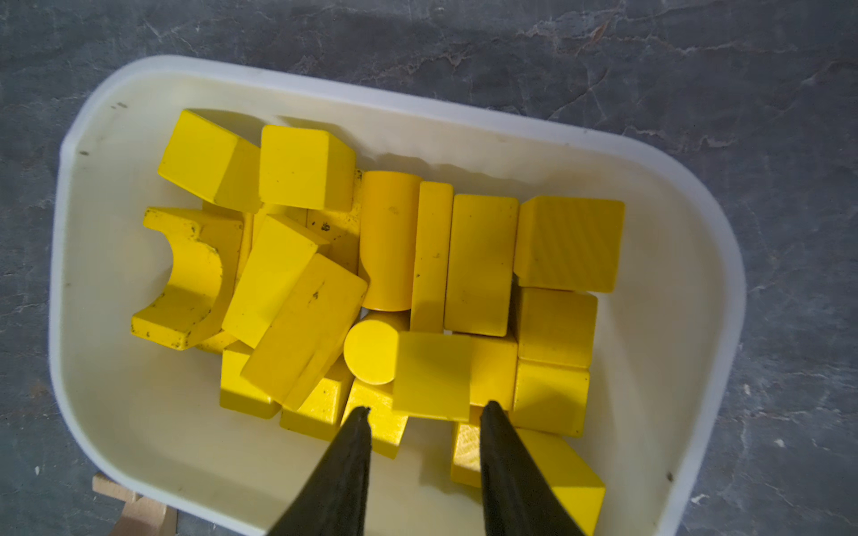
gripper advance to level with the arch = 69 millimetres
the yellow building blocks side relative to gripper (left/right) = right
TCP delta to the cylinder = 16 millimetres left, then 31 millimetres up, then 67 millimetres forward
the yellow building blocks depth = 135 millimetres
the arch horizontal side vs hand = left
